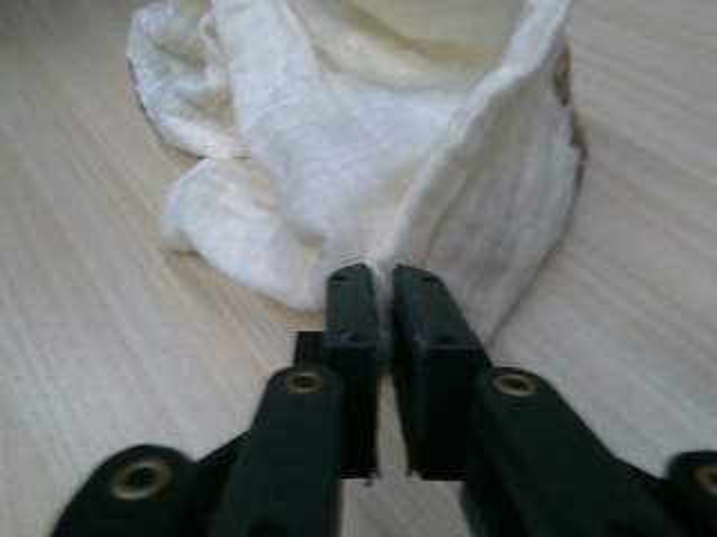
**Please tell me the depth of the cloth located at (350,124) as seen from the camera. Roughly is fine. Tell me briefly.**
Somewhere near 124 mm.

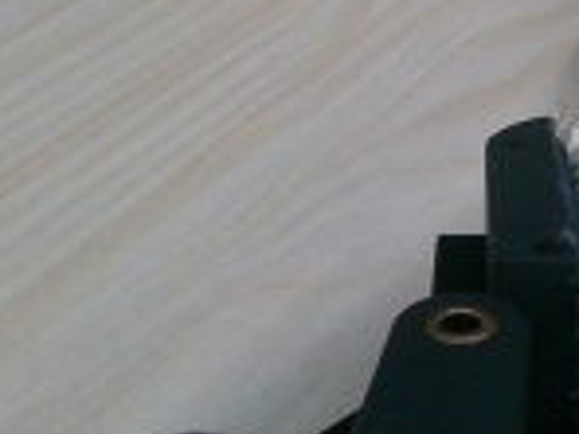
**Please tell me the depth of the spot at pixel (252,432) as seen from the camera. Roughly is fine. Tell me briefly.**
Somewhere near 174 mm.

